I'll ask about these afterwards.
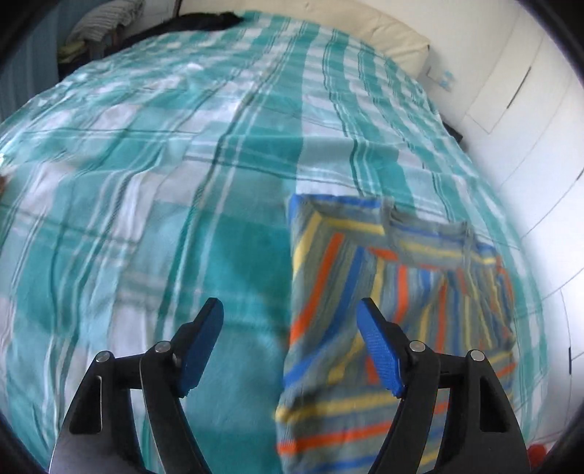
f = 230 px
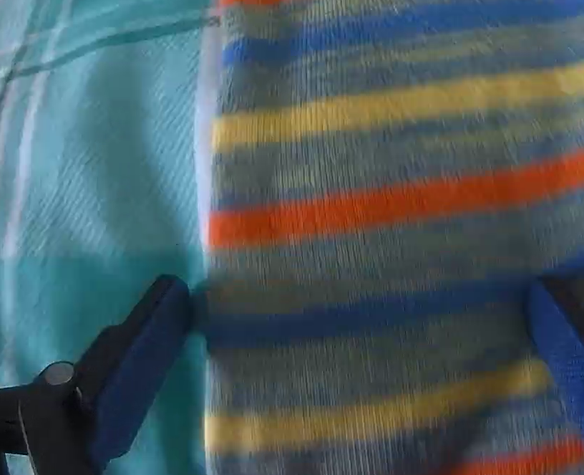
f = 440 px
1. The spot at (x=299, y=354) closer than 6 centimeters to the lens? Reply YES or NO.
NO
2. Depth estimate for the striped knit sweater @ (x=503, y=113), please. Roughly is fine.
10 centimeters
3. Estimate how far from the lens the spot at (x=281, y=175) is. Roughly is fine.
11 centimeters
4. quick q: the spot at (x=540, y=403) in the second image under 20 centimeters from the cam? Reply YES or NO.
YES
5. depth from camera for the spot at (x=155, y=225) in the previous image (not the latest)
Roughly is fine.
16 centimeters
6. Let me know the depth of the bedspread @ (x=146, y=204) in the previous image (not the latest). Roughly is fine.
16 centimeters
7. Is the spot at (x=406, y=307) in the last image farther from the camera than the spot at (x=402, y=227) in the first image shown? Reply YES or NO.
NO
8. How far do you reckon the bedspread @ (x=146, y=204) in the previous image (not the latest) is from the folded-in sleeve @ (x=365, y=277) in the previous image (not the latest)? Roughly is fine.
20 centimeters
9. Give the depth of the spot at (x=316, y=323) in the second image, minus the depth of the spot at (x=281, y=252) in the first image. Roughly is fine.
-8 centimeters
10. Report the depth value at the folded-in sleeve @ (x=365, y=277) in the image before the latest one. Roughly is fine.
18 centimeters
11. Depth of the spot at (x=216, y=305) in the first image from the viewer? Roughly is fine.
10 centimeters
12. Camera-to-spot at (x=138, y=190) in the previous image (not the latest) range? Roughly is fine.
16 centimeters
